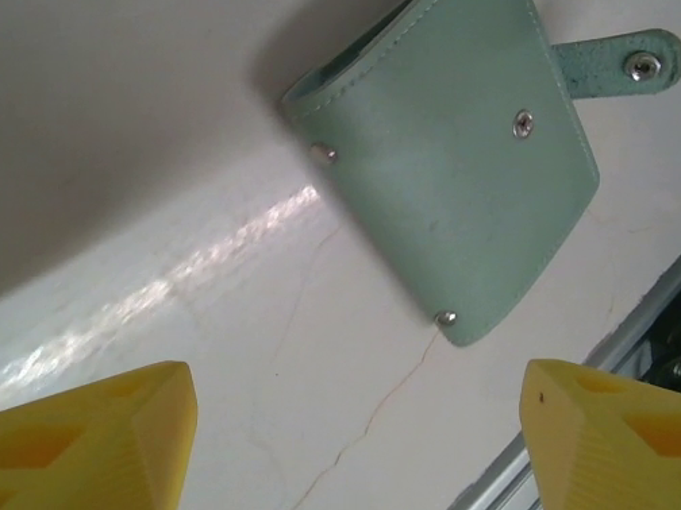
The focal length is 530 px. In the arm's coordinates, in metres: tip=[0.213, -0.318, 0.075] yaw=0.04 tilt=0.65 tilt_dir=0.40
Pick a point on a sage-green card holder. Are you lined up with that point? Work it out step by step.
Sage-green card holder: at (443, 128)
Going straight down, the gripper lands at: (228, 282)
Offset right in the image ~ 0.057 m
Offset up in the image ~ 0.038 m
Image right, in the arm's axes = (cos(yaw), sin(yaw)) = (cos(0.04), sin(0.04)) = (0.999, 0.040)
Image up, in the arm's axes = (-sin(yaw), cos(yaw)) = (-0.040, 0.999)
Move = offset right * image right + offset up * image up = 0.057 * (0.999, 0.040) + 0.038 * (-0.040, 0.999) = (0.055, 0.040) m
Goal = tip + move = (0.213, -0.318) + (0.055, 0.040) = (0.268, -0.278) m
Distance to move = sqrt(0.055**2 + 0.040**2) = 0.068 m
Lined up (within 0.02 m)? 0.068 >= 0.02, so no
